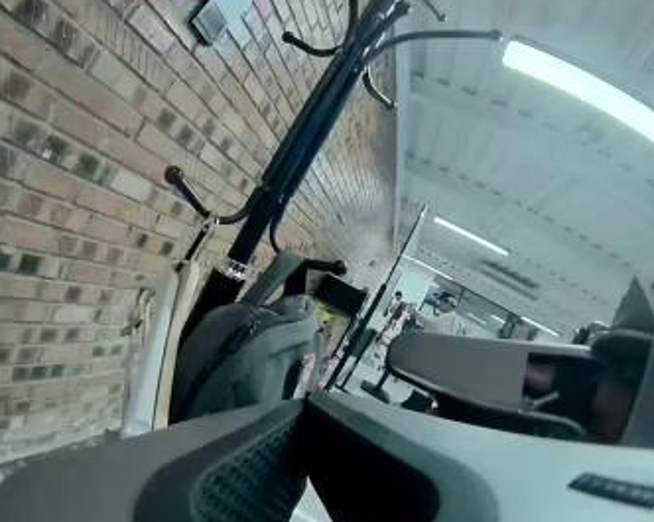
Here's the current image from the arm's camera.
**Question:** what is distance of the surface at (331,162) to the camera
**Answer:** 153 cm

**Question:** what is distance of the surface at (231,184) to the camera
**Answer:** 90 cm

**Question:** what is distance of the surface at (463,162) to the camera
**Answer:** 290 cm

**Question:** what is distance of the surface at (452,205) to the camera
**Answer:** 379 cm

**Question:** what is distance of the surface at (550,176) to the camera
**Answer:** 237 cm

